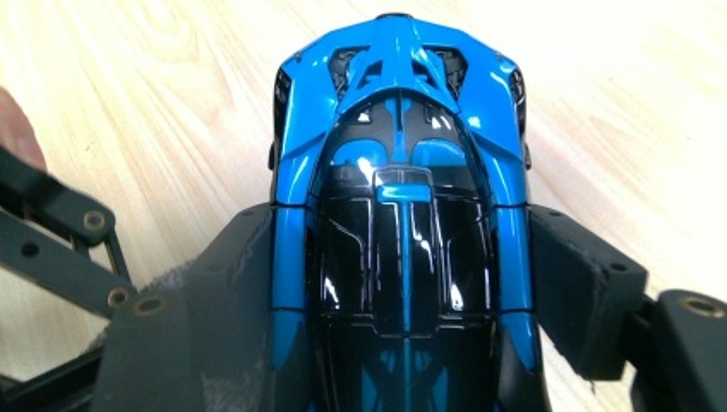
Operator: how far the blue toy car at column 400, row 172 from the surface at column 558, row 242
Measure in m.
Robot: 0.034 m.
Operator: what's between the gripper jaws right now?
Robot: a blue and black model car
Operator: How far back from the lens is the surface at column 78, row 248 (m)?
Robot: 0.101 m.
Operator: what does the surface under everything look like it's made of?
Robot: light-coloured wood or wood-look laminate
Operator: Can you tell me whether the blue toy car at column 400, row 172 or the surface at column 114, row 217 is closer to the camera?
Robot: The blue toy car at column 400, row 172.
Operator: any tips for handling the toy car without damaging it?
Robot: Grip it gently by both sides of the body and avoid scratching the glossy finish.
